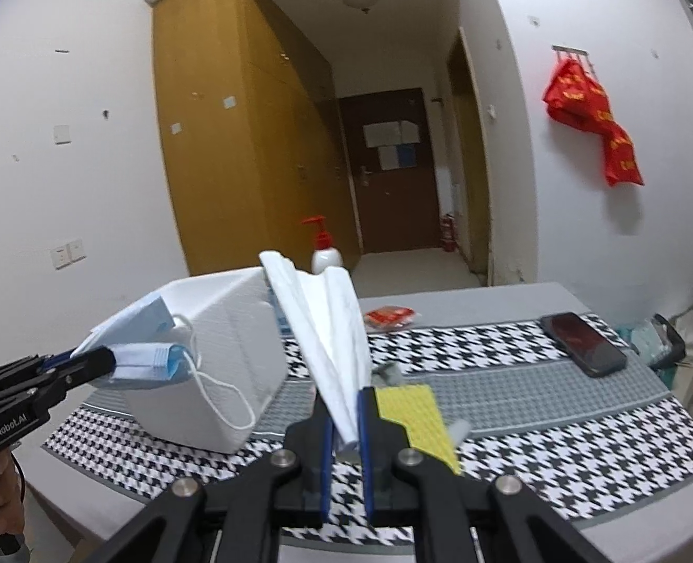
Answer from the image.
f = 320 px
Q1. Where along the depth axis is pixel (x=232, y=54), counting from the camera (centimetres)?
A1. 128.9 centimetres.

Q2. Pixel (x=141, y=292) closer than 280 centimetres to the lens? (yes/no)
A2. Yes.

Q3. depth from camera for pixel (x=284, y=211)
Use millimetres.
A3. 1803 millimetres.

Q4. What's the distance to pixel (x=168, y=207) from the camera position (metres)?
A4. 1.608 metres.

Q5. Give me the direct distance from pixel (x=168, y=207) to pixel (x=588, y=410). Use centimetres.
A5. 194.9 centimetres.

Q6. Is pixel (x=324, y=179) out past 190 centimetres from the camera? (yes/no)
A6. Yes.

